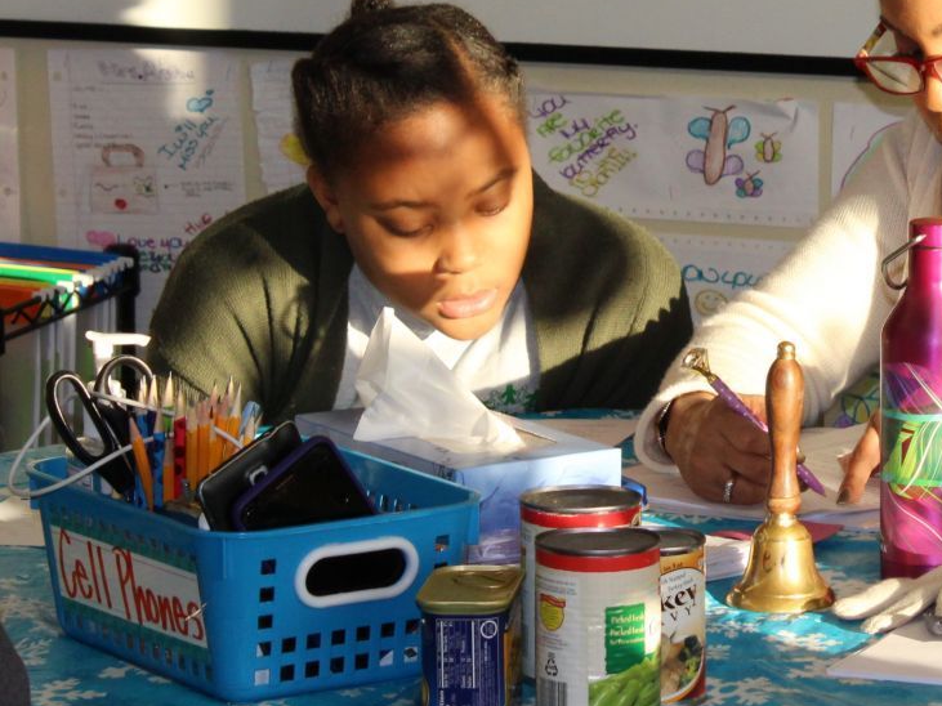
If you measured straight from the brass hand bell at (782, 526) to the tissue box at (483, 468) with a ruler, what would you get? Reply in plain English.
Straight-line distance, the brass hand bell at (782, 526) to the tissue box at (483, 468): 0.20 m.
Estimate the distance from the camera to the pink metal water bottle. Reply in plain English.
The camera is separated from the pink metal water bottle by 1.76 m.
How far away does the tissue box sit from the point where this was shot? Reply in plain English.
The tissue box lies at roughly 1.77 m from the camera.
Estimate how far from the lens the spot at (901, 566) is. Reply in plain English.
The spot at (901, 566) is at a depth of 1.81 m.
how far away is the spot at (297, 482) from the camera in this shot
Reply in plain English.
The estimated depth of the spot at (297, 482) from the camera is 1.62 m.
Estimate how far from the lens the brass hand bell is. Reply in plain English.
From where the picture was taken, the brass hand bell is about 1.77 m away.
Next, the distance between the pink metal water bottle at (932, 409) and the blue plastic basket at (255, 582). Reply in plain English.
The pink metal water bottle at (932, 409) and the blue plastic basket at (255, 582) are 0.47 m apart.
